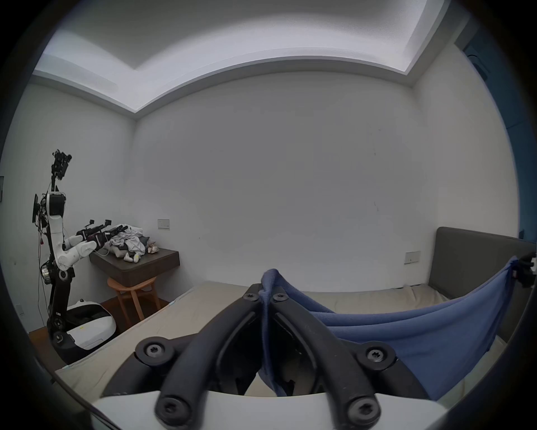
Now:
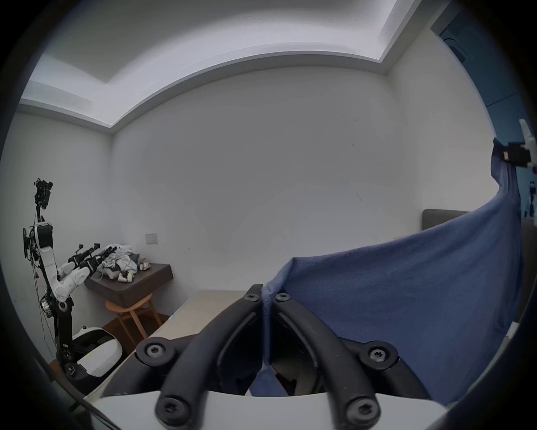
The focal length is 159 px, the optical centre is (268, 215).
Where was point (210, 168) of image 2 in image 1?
[231, 161]
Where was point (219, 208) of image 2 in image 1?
[235, 201]
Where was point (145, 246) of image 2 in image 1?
[156, 231]
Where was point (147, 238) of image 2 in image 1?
[159, 223]
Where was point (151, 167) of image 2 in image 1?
[172, 153]
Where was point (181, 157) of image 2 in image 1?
[203, 147]
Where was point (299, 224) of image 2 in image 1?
[314, 226]
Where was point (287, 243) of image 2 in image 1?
[299, 244]
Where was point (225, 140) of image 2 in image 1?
[248, 135]
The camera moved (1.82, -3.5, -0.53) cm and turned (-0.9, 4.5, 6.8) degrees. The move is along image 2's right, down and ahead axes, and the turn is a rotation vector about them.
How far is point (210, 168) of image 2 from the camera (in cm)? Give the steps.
Match in image 1: (231, 161)
Lens distortion: small
Corrected for the turn = (231, 161) rotated by (0.9, -4.5, -6.8) degrees = (211, 163)
Disparity in y = 163 − 168 = -5 px, too small to triangulate
Depth by eye ≈ 111.2 cm
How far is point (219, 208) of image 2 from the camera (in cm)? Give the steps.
Match in image 1: (235, 201)
Lens distortion: small
Corrected for the turn = (235, 201) rotated by (0.9, -4.5, -6.8) degrees = (220, 203)
Disparity in y = 203 − 208 = -5 px, too small to triangulate
Depth by eye ≈ 112.7 cm
